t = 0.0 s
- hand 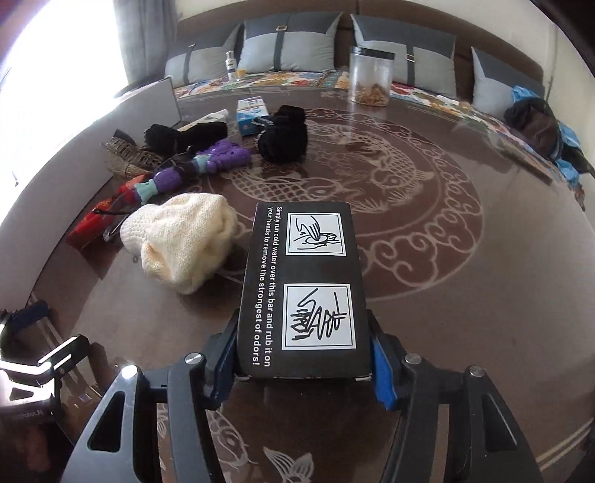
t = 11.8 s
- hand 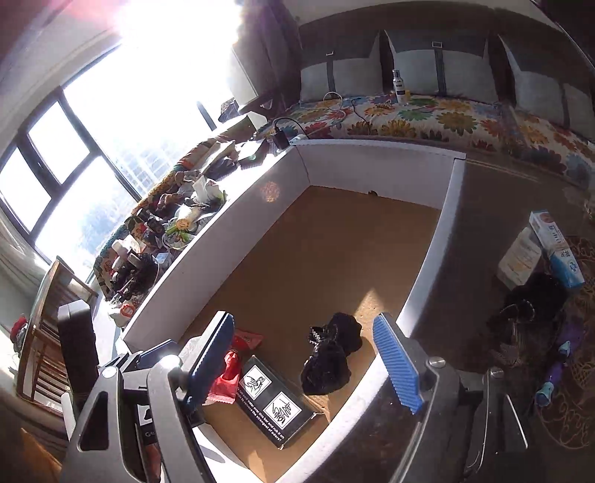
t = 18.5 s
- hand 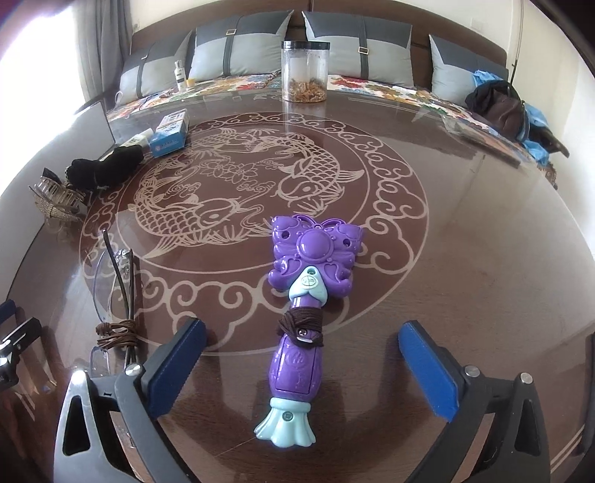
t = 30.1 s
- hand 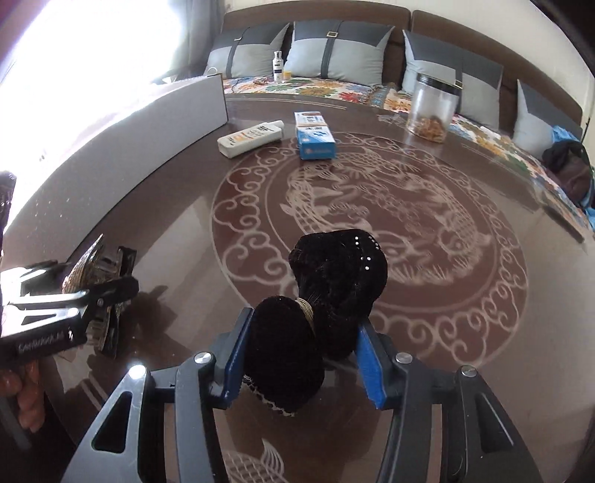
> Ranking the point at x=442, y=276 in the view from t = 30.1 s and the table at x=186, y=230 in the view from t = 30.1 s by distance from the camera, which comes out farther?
table at x=186, y=230 in the view from t = 30.1 s
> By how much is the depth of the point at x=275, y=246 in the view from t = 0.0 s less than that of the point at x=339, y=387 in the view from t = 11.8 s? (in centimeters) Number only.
6.9
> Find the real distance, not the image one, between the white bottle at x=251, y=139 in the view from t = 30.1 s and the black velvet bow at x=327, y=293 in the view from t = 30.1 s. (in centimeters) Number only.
24.6
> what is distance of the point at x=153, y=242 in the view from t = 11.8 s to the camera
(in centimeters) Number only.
72.5
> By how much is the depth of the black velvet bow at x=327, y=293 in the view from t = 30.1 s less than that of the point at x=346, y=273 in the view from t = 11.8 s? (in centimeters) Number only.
19.2
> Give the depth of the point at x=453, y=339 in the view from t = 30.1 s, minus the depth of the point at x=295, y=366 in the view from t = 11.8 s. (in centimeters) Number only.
-11.8
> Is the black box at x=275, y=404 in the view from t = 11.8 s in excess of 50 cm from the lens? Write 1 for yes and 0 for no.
0
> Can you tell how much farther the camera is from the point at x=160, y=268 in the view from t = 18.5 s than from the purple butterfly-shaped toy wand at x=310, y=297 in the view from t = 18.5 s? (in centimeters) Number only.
2.8
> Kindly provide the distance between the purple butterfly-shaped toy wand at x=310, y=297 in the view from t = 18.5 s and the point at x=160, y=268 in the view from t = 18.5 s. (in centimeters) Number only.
10.5
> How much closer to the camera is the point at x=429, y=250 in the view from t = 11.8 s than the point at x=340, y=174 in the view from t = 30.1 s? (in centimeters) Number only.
7.5
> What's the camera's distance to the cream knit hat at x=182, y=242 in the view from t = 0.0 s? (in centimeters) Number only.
11.6
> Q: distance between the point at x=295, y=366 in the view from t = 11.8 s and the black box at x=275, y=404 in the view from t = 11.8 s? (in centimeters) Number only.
5.9
